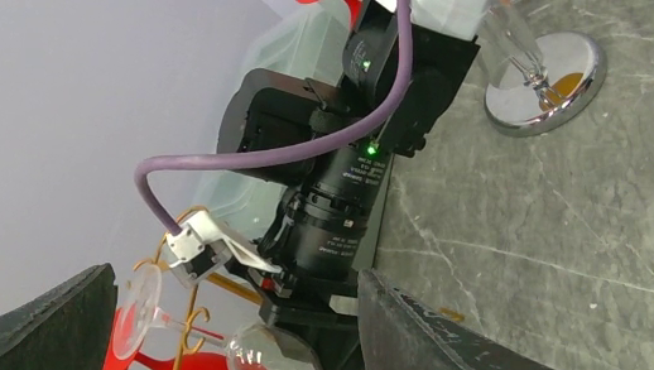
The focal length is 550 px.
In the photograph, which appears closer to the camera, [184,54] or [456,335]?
[456,335]

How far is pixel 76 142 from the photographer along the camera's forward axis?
71.9cm

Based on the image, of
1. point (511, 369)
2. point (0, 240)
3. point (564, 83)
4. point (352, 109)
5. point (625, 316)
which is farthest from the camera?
point (564, 83)

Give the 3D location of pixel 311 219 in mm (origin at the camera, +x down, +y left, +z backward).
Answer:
(24, 12, -386)

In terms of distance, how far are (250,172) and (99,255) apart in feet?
1.453

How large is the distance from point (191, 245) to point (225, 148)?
0.070 m

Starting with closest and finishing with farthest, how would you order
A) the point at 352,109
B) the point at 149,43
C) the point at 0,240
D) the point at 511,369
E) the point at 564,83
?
the point at 511,369, the point at 352,109, the point at 0,240, the point at 564,83, the point at 149,43

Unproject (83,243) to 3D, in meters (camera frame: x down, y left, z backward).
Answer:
(0.077, 0.326, -0.694)

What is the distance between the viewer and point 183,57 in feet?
2.849

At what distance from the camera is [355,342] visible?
1.312ft

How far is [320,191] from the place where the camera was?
15.18 inches

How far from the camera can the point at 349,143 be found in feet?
1.132

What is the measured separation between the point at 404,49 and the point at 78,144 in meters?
0.545

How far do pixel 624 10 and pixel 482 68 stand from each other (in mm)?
172

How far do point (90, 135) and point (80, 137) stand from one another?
0.015m

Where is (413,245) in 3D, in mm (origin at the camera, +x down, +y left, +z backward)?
(82, -113, -745)

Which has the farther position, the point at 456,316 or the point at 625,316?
the point at 456,316

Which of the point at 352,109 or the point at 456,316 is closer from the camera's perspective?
the point at 352,109

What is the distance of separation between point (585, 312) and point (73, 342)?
1.772 ft

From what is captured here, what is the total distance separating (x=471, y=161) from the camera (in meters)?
0.754

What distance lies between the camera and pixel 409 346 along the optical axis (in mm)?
100

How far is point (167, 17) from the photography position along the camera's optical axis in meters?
0.863

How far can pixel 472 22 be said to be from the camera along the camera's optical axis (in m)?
0.348
